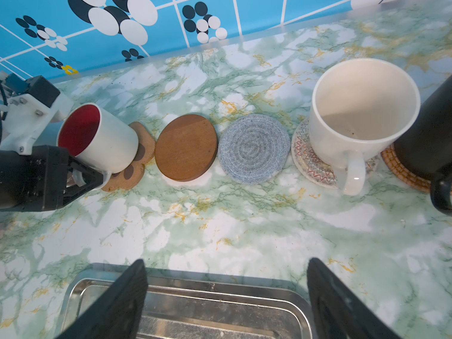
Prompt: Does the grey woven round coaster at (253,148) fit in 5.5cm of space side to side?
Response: Nope.

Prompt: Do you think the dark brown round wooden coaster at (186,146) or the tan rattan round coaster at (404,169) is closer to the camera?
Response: tan rattan round coaster

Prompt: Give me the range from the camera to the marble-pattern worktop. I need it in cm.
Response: 28.9

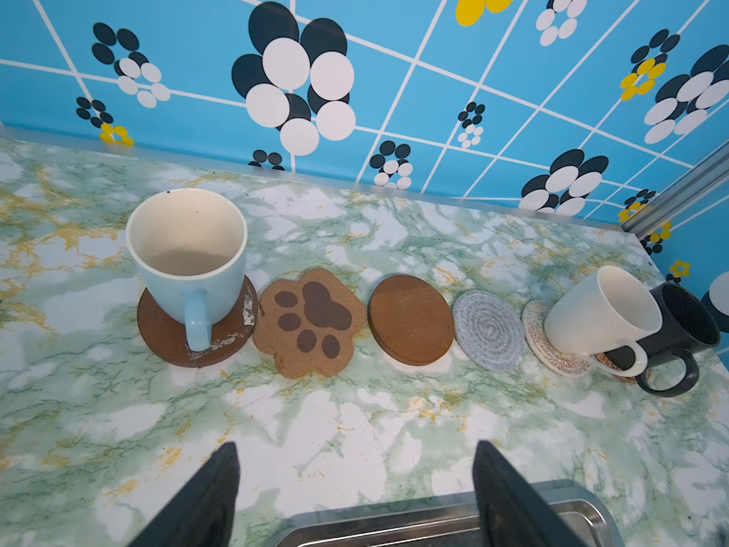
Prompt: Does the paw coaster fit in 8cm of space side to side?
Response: Nope.

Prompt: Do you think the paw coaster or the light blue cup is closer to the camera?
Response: light blue cup

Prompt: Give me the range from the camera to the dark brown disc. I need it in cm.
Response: 31.4

